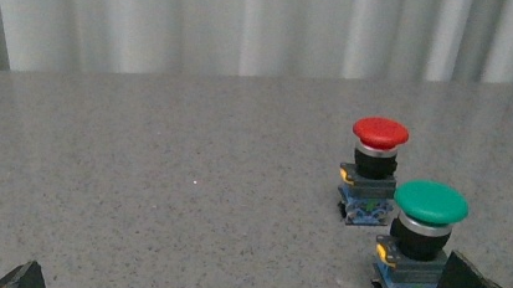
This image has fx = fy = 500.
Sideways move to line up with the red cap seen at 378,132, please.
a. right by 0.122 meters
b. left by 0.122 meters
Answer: a.
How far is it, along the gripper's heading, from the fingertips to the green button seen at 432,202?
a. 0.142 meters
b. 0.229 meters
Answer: a.
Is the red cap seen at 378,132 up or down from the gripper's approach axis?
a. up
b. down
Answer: b.
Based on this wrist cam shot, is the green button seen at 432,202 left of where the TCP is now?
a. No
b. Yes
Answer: a.
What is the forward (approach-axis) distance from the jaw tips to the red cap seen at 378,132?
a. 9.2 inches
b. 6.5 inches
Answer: a.
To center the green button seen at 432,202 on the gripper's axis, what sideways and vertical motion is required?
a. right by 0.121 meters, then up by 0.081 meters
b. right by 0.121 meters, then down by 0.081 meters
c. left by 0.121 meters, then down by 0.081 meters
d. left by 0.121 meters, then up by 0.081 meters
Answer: b.
